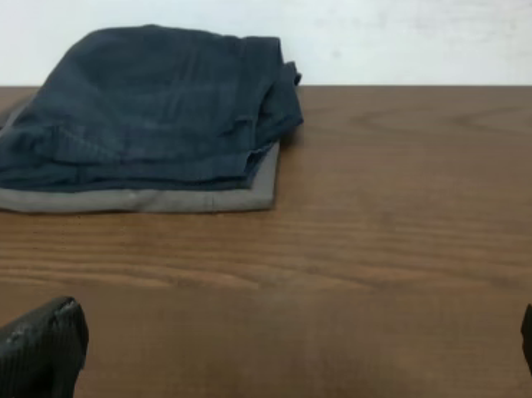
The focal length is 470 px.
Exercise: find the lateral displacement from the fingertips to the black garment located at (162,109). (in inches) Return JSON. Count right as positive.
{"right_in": -6}
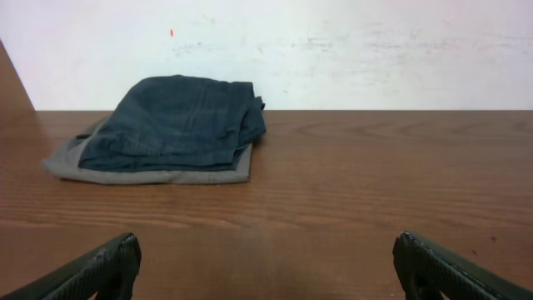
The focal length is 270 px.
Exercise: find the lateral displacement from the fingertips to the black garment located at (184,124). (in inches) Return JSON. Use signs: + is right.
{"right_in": -6}
